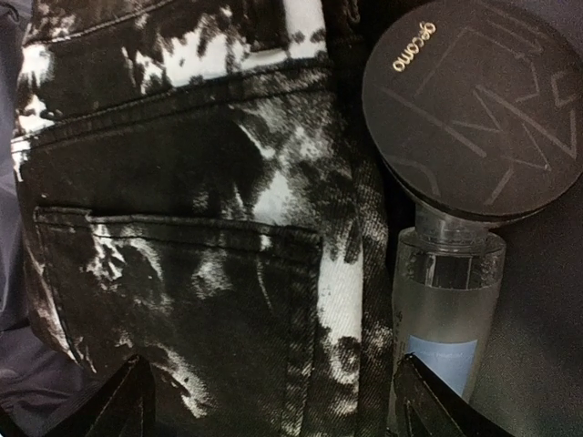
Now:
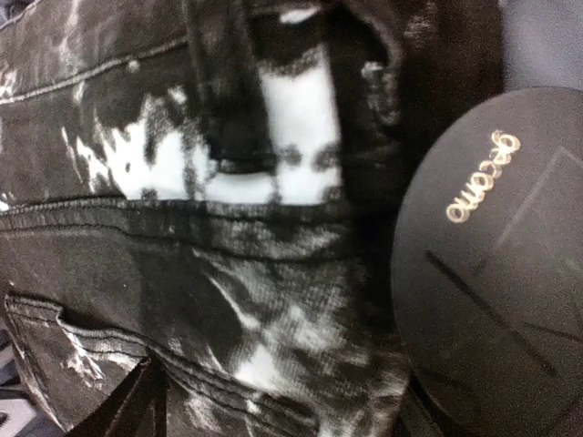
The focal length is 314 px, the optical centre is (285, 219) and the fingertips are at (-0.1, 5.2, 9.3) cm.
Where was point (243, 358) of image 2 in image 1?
[263, 186]
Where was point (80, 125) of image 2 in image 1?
[142, 41]
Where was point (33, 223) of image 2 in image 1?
[78, 131]
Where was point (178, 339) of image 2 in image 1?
[206, 190]
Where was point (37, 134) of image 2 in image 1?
[93, 58]
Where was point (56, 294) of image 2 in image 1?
[87, 197]
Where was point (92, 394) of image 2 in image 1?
[106, 298]
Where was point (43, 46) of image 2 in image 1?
out of view
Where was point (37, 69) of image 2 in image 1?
[99, 10]
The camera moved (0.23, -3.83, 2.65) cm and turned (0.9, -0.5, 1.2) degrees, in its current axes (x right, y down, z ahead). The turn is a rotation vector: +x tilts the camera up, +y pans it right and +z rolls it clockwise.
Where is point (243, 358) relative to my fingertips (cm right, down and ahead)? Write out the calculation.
Match in image 1: (263, 186)
Lens distortion: small
With the camera's turn undone = (263, 186) rotated by (-0.9, 0.5, -1.2) degrees = (265, 191)
Shift in y = 191 − 358 = -167 px
Pixels from centre = 191 − 219 = -28 px
Depth = (focal length × move down − pixels from centre × move ahead) / shift = (314 × (-3.83) − (-28) × 2.65) / (-167) = (-1202.62 − (-74.2)) / (-167) = -1128.42 / (-167) = 6.8 cm
Right of the camera ≈ -1.0 cm
Down from the camera ≈ 3.2 cm
Offset = (right, down, depth) − fingertips = (-1.0, 3.2, 6.8) − (-0.1, 5.2, 9.3) = (-0.9, -2.0, -2.5) cm
Between the fingers? no
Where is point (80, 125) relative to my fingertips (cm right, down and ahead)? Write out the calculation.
Match in image 1: (142, 41)
Lens distortion: too large to triangulate
Depth ≈ 7.3 cm
Right of the camera ≈ -5.8 cm
Down from the camera ≈ -2.7 cm
Offset = (right, down, depth) − fingertips = (-5.8, -2.7, 7.3) − (-0.1, 5.2, 9.3) = (-5.7, -7.9, -2.0) cm
Between the fingers? no
